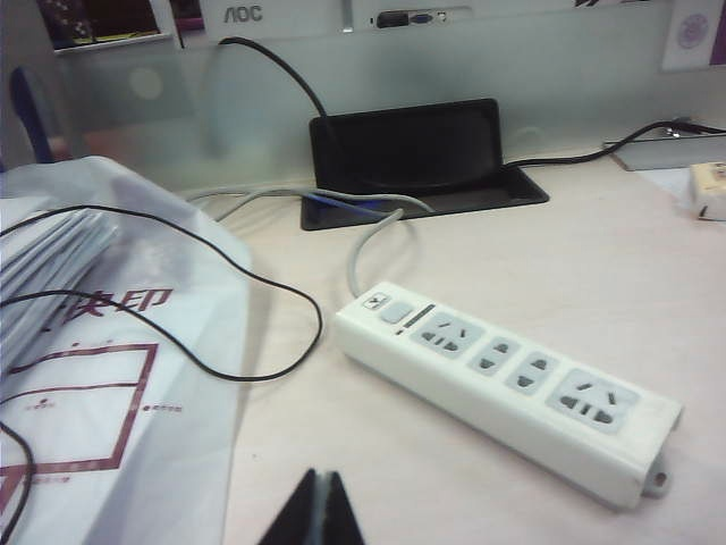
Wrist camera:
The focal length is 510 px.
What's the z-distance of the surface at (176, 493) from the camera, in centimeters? ~26.1 cm
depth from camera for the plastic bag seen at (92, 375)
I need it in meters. ~0.312 m
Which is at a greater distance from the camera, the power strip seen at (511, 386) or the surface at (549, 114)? the surface at (549, 114)
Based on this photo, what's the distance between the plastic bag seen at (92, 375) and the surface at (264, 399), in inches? ~4.1 in
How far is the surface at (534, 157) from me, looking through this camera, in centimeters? ~65.9 cm
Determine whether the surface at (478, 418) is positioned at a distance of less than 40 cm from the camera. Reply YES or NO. YES
